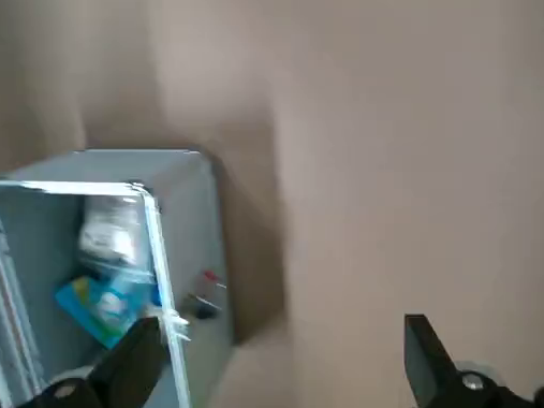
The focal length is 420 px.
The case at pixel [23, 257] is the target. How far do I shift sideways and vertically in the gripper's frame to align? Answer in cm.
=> Move the gripper 25.4cm to the left and 4.7cm down.
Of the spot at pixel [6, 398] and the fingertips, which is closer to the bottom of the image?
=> The spot at pixel [6, 398] is closer to the bottom edge than the fingertips.
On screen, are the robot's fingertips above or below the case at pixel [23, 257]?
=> The robot's fingertips appear below the case at pixel [23, 257] in the image.
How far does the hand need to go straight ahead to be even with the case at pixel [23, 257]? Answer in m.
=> 0.216m along the approach axis.
